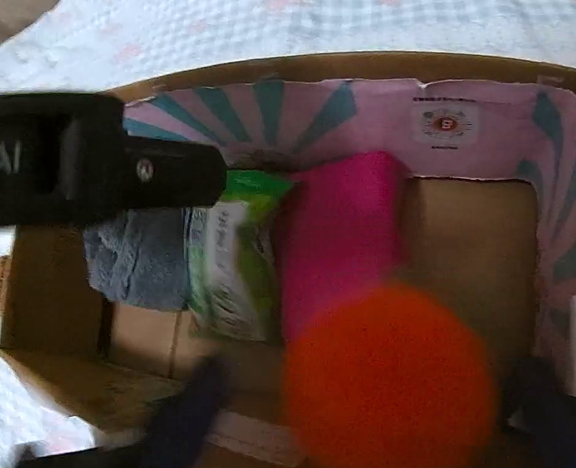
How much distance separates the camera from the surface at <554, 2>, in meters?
about 0.222 m
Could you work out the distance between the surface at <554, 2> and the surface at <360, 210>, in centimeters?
about 27.3 cm
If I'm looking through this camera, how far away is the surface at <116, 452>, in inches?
about 2.8 in
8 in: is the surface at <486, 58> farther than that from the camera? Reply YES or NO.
NO
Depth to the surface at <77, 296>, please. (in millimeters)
about 254 mm
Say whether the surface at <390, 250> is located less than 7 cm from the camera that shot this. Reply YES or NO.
NO
